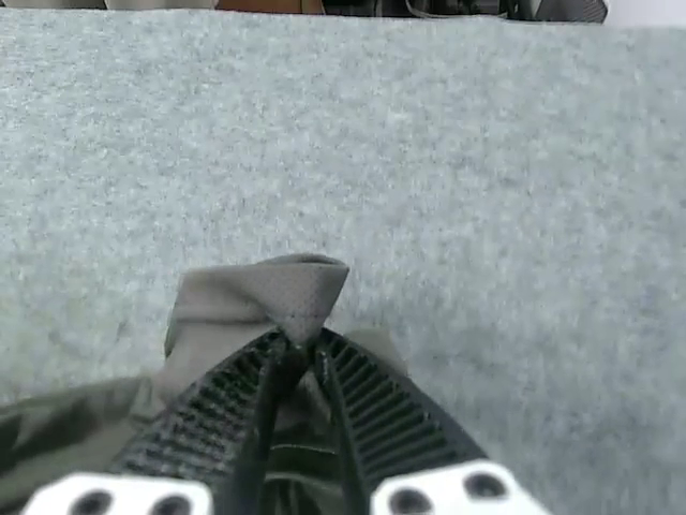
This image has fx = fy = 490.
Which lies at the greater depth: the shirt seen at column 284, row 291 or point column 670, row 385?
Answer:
point column 670, row 385
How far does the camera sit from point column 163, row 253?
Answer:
295 mm
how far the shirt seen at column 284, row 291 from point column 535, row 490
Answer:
163 mm
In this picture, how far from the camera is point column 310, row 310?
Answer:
132 mm
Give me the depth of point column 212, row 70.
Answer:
380 mm
